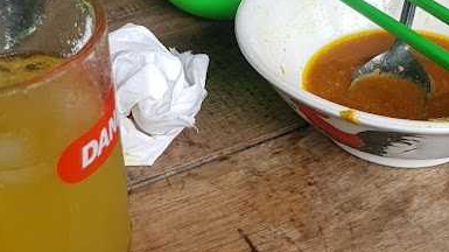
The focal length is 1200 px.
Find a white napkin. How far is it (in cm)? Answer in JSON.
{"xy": [154, 91], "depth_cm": 66.1}
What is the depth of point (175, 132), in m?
0.67
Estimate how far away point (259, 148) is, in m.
0.67
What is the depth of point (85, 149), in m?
0.53
